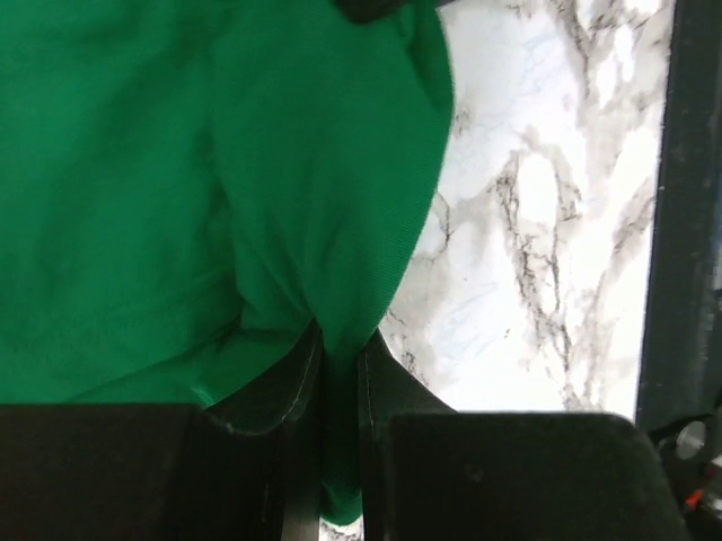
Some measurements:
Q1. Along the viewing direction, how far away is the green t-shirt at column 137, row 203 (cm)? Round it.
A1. 14

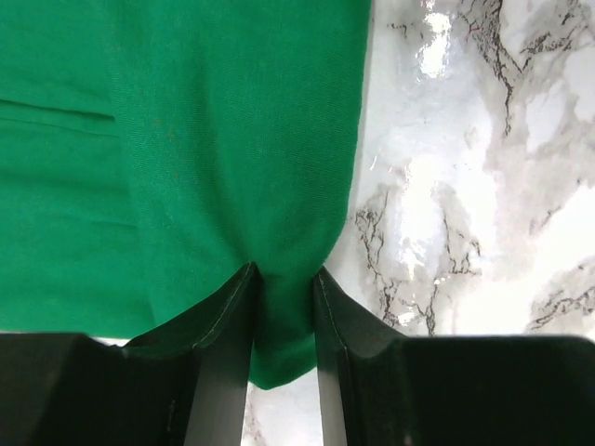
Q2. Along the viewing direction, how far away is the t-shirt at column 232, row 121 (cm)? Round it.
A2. 13

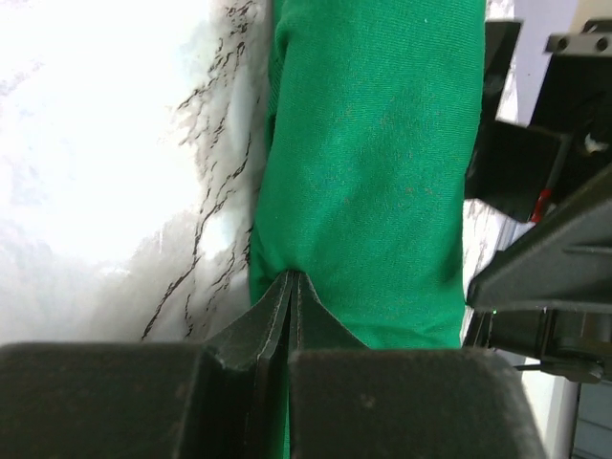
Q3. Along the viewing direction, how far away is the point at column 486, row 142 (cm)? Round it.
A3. 22

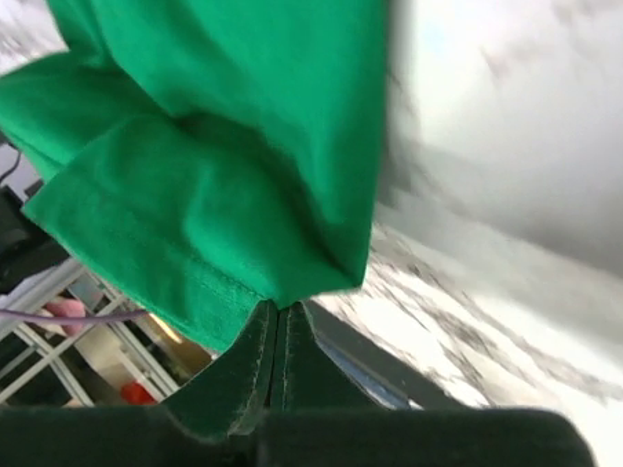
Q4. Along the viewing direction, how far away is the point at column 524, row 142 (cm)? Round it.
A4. 11

